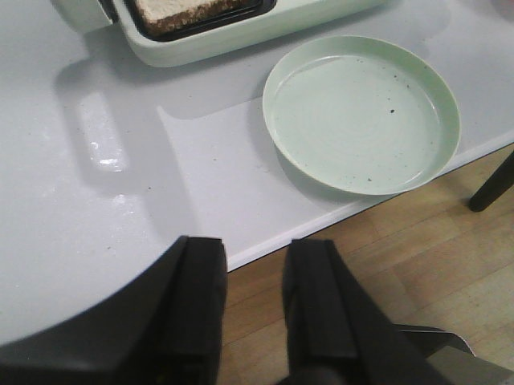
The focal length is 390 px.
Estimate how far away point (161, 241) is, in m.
0.32
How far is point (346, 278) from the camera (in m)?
0.10
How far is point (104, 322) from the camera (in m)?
0.07
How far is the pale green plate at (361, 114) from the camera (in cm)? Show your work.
Real size: about 18.2 cm
Edge pixels: (263, 95), (460, 135)
Apparent size = sqrt((460 - 263)^2 + (135 - 95)^2) = 201 px
Distance from the camera = focal length * real size / apparent size = 390 * 18.2 / 201 = 35.3 cm
